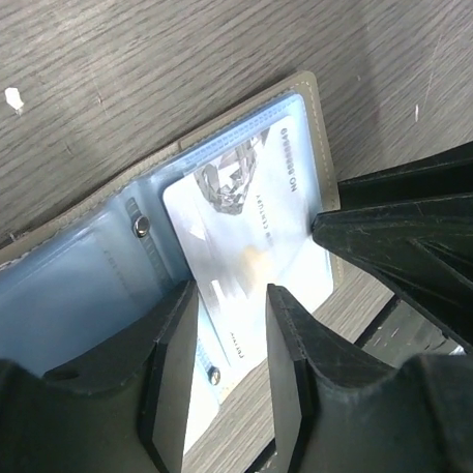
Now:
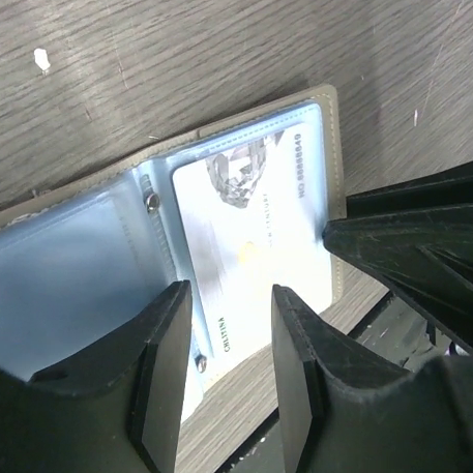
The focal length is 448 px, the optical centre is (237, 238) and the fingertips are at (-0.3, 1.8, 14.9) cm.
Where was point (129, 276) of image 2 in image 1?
[122, 308]
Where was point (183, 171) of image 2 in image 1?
[172, 188]
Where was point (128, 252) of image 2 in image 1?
[118, 284]
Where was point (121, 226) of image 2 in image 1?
[107, 259]
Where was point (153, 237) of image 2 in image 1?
[145, 262]
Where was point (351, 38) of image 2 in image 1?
[344, 39]
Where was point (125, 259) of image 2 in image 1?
[115, 292]
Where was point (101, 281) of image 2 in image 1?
[91, 320]
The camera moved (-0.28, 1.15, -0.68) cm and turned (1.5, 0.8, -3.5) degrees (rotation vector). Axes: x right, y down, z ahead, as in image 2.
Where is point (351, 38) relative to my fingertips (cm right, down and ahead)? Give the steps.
In image 1: (344, 39)
Lens distortion: small
With the camera's turn undone = (344, 39) rotated by (-1.5, -0.8, 3.5) degrees = (348, 60)
Disparity in y = 60 - 38 = 22 px
Pixels from centre = 60 - 238 = -178 px
Depth = (focal length × move down - pixels from centre × move ahead) / disparity = (448 × 1.15 - (-178) × (-0.68)) / 22 = (515.2 - 121.04) / 22 = 394.16 / 22 = 17.9 cm
Right of the camera = (x - centre x) × depth / focal length = (351 - 237) × 17.9 / 448 = 4.6 cm
Down from the camera = (y - centre y) × depth / focal length = (38 - 238) × 17.9 / 448 = -8.0 cm
Offset = (right, down, depth) - fingertips = (4.6, -8.0, 17.9) - (-0.3, 1.8, 14.9) = (4.9, -9.8, 3.0) cm
Would closing now pinch that exact spot? no
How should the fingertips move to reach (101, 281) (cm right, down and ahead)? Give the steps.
In image 1: (91, 320)
Lens distortion: small
With the camera's turn undone = (91, 320) rotated by (-1.5, -0.8, 3.5) degrees = (78, 323)
Disparity in y = 323 - 281 = 42 px
Pixels from centre = 323 - 238 = 85 px
Depth = (focal length × move down - pixels from centre × move ahead) / disparity = (448 × 1.15 - 85 × (-0.68)) / 42 = (515.2 - (-57.8)) / 42 = 573 / 42 = 13.6 cm
Right of the camera = (x - centre x) × depth / focal length = (101 - 237) × 13.6 / 448 = -4.1 cm
Down from the camera = (y - centre y) × depth / focal length = (281 - 238) × 13.6 / 448 = 1.3 cm
Offset = (right, down, depth) - fingertips = (-4.1, 1.3, 13.6) - (-0.3, 1.8, 14.9) = (-3.8, -0.5, -1.3) cm
Would closing now pinch that exact spot? maybe
